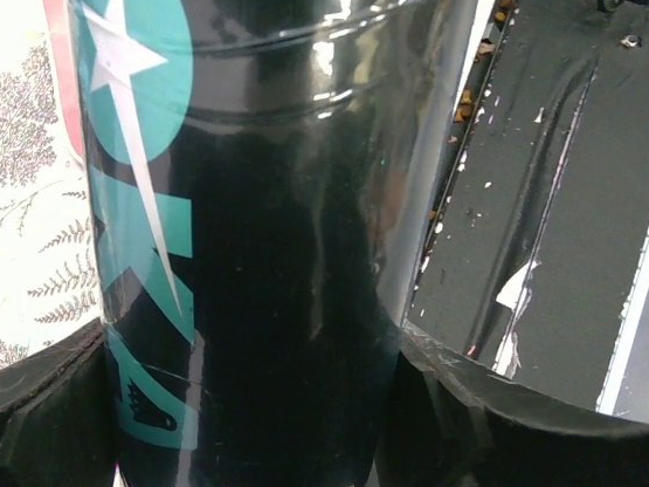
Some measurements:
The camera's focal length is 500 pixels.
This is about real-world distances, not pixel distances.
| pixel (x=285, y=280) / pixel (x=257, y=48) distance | 3.4 centimeters. |
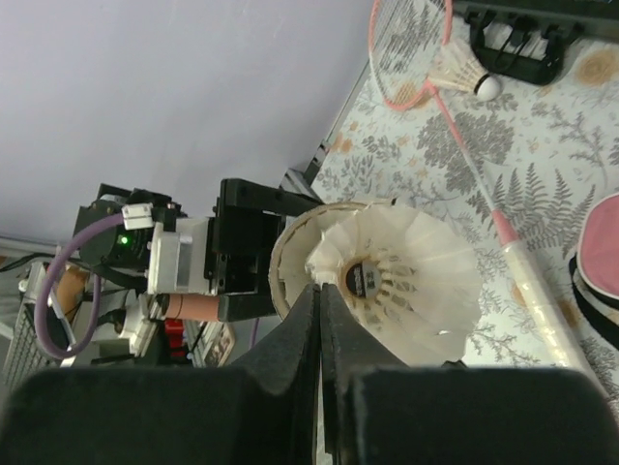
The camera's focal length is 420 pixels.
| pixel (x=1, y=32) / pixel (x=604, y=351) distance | 84.1 centimeters. |
